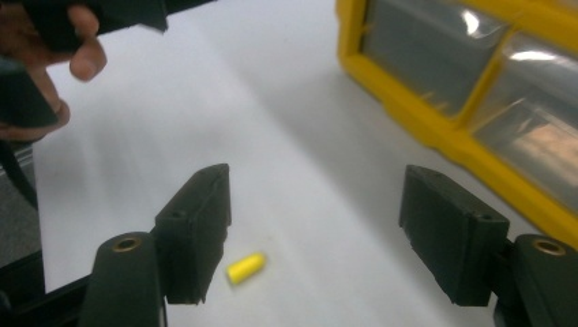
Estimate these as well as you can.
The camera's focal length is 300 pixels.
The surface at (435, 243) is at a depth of 3.2 in.
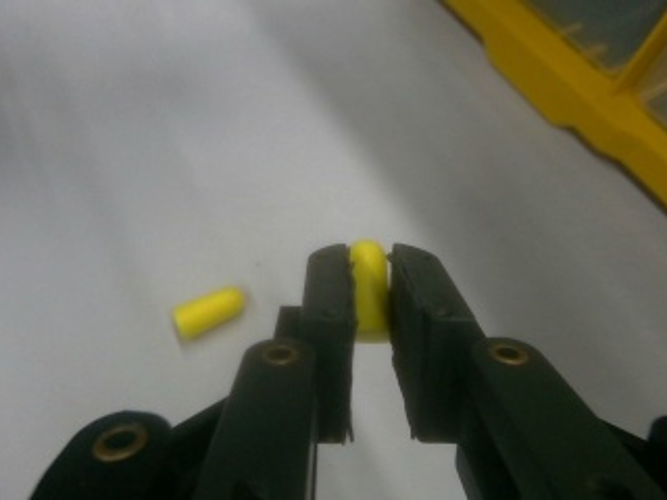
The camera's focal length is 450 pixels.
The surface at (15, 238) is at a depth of 7.0 in.
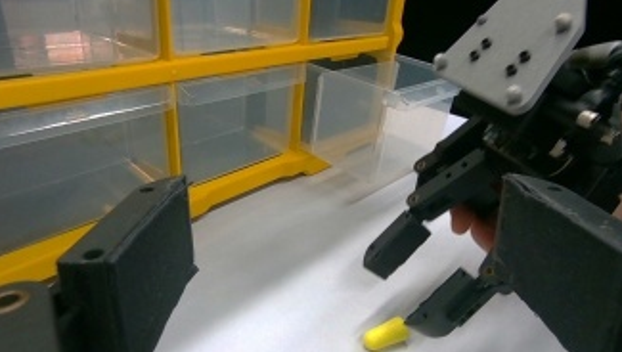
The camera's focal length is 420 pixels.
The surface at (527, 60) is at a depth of 6.8 in.
